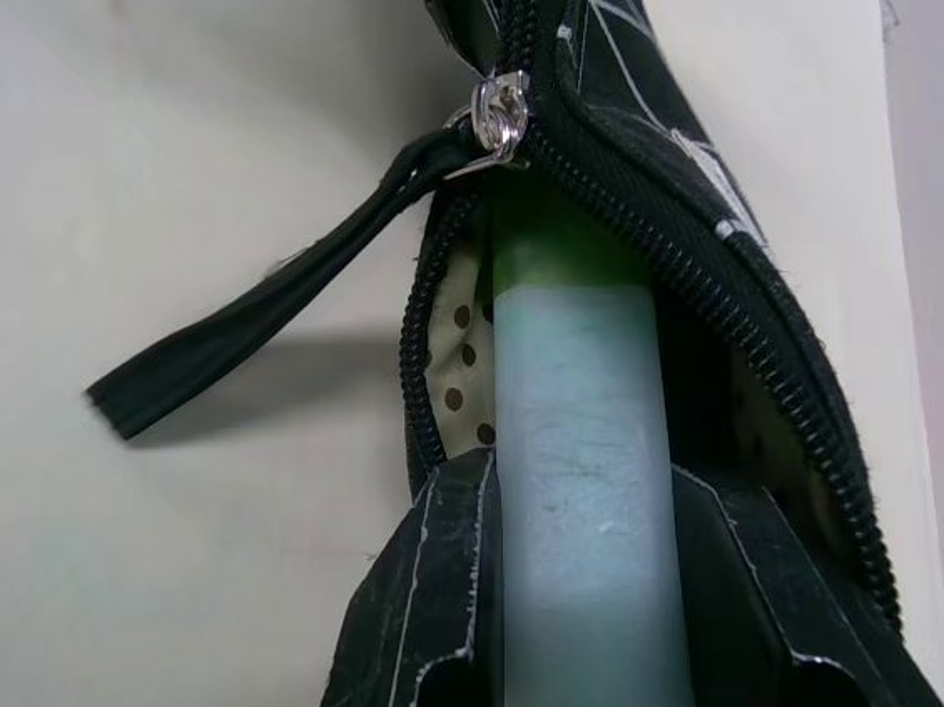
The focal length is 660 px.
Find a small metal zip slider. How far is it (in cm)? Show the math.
Location: (498, 112)
Opposite edges: (487, 79), (487, 167)
Span in pixels = 167 - 79 = 88 px
Real span ~ 1.1 cm
Depth = focal length * real span / span in pixels = 660 * 1.1 / 88 = 8.3 cm
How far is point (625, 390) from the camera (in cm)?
8.9
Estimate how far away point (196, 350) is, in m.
0.116
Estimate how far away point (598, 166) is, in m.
0.080
